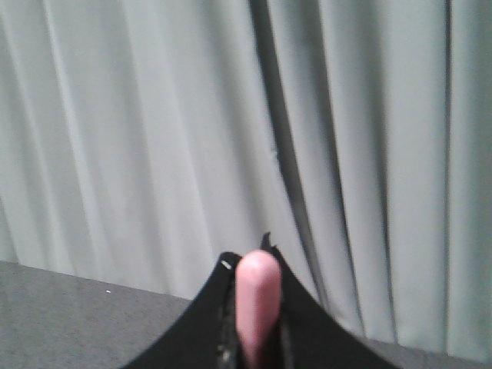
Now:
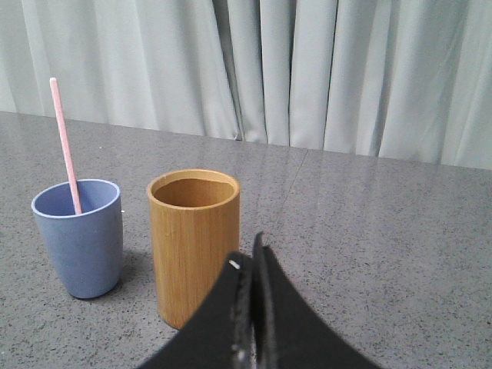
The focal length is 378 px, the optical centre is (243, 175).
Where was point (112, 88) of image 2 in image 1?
[172, 256]
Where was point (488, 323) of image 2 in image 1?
out of view
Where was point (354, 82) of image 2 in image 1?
[487, 273]
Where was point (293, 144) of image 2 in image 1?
[402, 342]
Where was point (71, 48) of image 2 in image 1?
[129, 215]
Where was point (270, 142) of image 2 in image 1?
[370, 336]
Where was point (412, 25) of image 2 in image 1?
out of view
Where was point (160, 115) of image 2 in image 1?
hidden
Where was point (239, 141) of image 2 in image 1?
hidden
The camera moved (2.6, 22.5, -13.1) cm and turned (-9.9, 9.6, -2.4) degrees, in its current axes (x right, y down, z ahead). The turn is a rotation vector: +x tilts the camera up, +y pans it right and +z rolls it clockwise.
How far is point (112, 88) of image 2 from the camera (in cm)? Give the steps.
Match in image 1: (172, 256)
Lens distortion: small
With the camera's turn undone = (172, 256) rotated by (9.9, -9.6, 2.4) degrees = (104, 187)
Shift in y = 187 − 88 = 99 px
Pixels from centre = 187 − 175 = 12 px
Depth = (focal length × move down − pixels from centre × move ahead) ÷ shift = (378 × 22.5 − 12 × (-13.1)) ÷ 99 = (8505 − (-157.2)) ÷ 99 = 8662.2 ÷ 99 = 87.5 cm
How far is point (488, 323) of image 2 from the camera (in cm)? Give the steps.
Match in image 1: out of view, so can't triangulate
Depth by eye ≈ 36.7 cm
